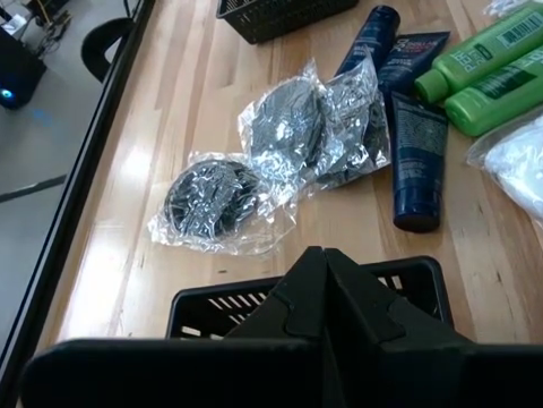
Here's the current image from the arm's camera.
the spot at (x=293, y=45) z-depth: 0.396 metres
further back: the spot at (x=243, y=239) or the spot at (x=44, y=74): the spot at (x=44, y=74)
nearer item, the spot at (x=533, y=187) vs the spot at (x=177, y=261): the spot at (x=533, y=187)
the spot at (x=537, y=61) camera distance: 0.223 metres
